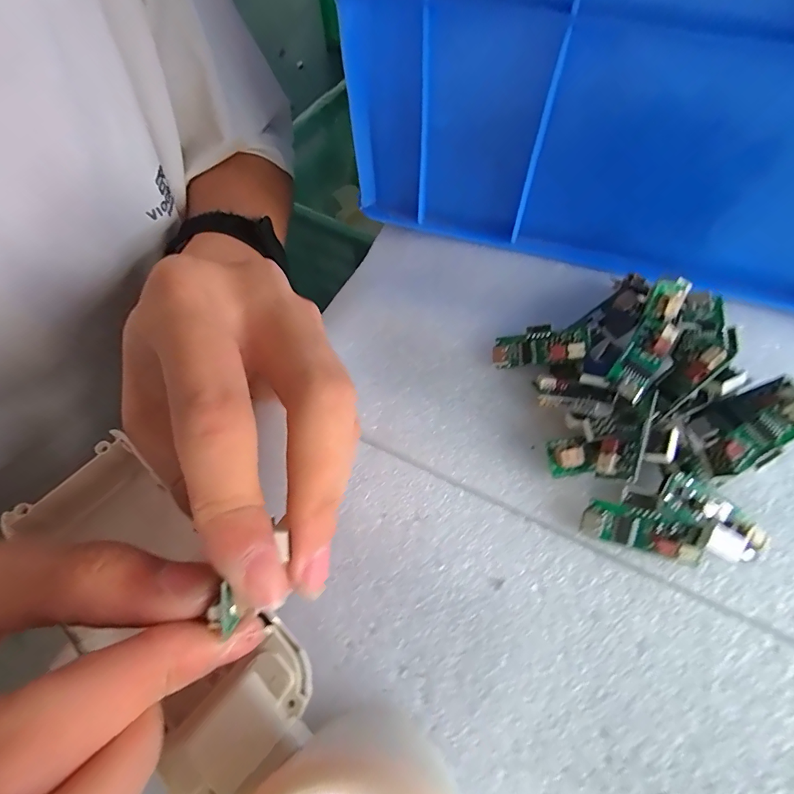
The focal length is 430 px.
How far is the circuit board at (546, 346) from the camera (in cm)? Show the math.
Endpoints: (492, 349), (590, 341)
Actual size: about 4.3 cm
Size in the image = sqrt((590 - 492)^2 + (349 - 341)^2) = 98 px
Distance = focal length * actual size / size in the image = 430 * 4.3 / 98 = 18.9 cm
